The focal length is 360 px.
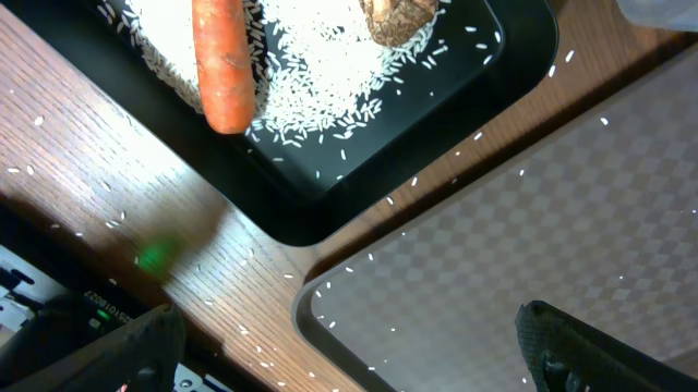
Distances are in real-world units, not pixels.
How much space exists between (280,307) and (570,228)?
0.234m

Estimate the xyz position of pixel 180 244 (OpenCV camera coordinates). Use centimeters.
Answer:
(-12.8, 3.6, 26.4)

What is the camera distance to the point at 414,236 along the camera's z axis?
261mm

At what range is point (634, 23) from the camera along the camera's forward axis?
198 mm

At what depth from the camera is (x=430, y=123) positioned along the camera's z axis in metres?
0.215

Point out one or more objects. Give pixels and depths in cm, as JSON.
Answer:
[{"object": "orange carrot", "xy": [224, 65], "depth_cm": 17.8}, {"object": "flat brown serving tray", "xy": [524, 218], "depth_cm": 25.5}, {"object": "shallow black rectangular tray", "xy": [295, 218], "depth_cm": 23.4}]

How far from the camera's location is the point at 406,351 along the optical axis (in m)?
0.318

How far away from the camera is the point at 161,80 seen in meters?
0.204

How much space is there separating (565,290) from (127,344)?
0.312m

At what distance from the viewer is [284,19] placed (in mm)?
192

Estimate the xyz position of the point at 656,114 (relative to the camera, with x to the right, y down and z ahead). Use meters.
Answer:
(0.188, -0.051, 0.217)

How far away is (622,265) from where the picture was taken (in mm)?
277

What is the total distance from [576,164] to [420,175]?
10.4 centimetres

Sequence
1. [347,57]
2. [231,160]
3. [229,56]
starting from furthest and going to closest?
[231,160] → [347,57] → [229,56]

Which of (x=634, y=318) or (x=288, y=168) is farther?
(x=634, y=318)

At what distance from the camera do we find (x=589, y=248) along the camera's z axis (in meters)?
0.269

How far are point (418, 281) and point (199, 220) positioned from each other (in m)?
0.172

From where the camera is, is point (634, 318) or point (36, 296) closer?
point (36, 296)
